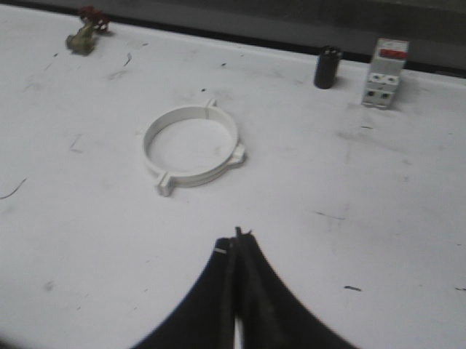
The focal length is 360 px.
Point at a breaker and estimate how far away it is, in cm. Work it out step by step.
Position in the image: (389, 58)
Opposite edges: (370, 68), (399, 77)
Span in the image = sqrt((399 - 370)^2 + (77 - 68)^2) = 30 px
True span ≈ 3.7 cm
Distance from the camera = focal length * true span / span in the image = 360 * 3.7 / 30 = 44.4 cm
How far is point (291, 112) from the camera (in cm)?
48.7
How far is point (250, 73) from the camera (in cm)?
54.1
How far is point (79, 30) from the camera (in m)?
0.594
